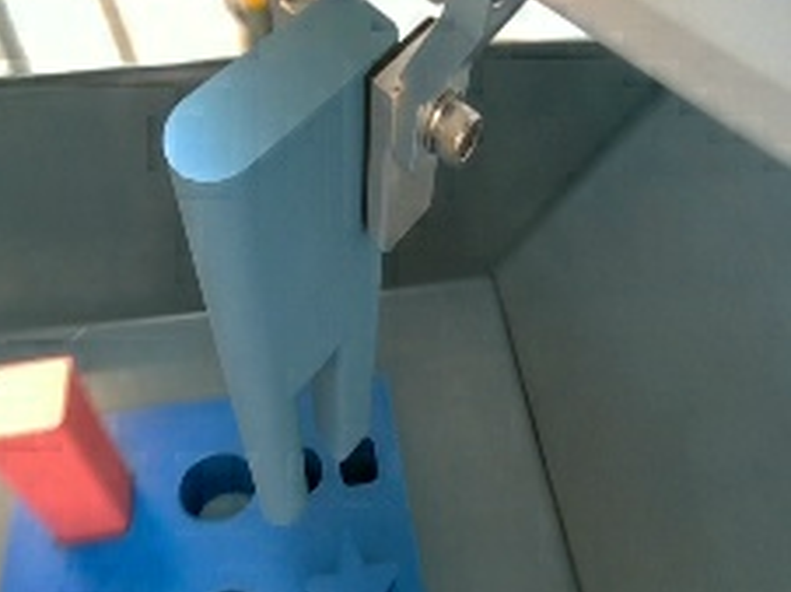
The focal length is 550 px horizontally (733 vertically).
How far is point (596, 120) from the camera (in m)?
0.394
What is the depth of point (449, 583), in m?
0.346
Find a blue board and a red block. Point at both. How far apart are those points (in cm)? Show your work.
Blue board: at (159, 579), depth ≈ 29.6 cm
Red block: at (36, 425), depth ≈ 22.8 cm
Offset across the image ≈ 8.2 cm
Depth offset = 29.6 - 22.8 = 6.8 cm
Total distance = sqrt(offset across the image^2 + depth offset^2) = sqrt(8.2^2 + 6.8^2) = 10.7 cm
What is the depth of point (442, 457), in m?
0.384
